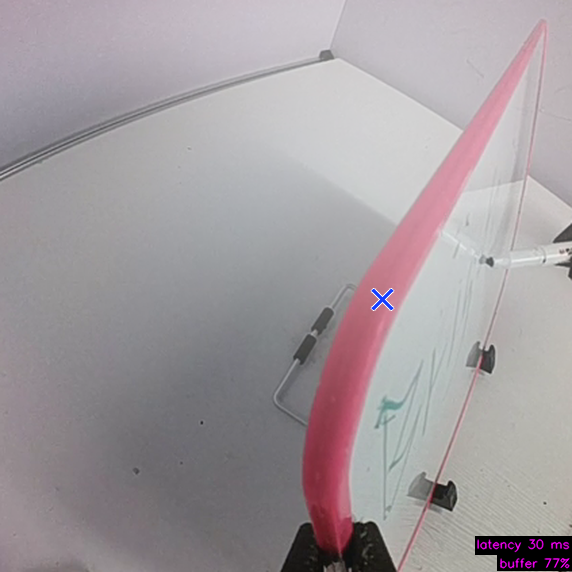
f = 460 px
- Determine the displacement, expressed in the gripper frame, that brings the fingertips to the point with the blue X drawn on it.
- The move is 0.2 inches to the right, 2.4 inches up and 0.2 inches back.
